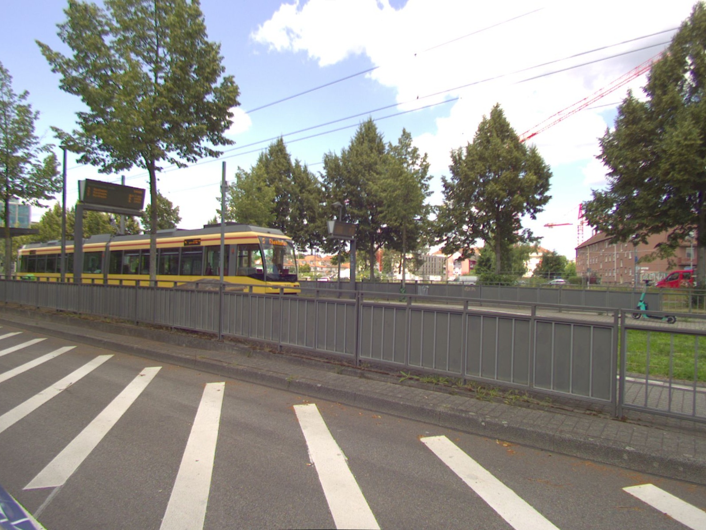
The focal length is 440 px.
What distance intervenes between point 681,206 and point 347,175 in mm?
19364

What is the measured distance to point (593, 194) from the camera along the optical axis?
85.3 ft

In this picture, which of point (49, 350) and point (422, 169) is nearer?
point (49, 350)

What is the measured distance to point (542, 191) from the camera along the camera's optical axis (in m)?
27.6

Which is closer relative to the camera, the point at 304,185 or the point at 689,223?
the point at 689,223

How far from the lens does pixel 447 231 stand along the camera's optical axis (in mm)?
29688

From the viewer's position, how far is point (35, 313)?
38.9ft

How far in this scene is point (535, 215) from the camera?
93.3ft

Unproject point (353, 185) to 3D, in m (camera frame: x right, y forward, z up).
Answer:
(0.00, 32.10, 5.66)

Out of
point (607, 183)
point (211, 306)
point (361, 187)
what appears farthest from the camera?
point (361, 187)

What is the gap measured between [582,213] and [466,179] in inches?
266

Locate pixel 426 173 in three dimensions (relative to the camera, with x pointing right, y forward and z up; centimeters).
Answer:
(308, 1881, 376)

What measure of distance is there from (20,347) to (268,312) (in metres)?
5.66

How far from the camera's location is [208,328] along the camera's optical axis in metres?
7.45

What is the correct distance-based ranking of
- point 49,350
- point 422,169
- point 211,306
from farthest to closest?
point 422,169 → point 49,350 → point 211,306

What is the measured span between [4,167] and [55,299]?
22.4 feet

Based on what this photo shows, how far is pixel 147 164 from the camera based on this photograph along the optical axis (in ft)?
31.3

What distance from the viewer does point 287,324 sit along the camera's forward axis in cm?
640

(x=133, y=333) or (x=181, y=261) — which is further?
(x=181, y=261)

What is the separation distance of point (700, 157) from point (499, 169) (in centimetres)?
950

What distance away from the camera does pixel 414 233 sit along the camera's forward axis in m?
34.7

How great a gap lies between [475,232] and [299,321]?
82.1 ft

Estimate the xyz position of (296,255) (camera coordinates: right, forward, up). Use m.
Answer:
(-2.36, 18.14, 0.36)
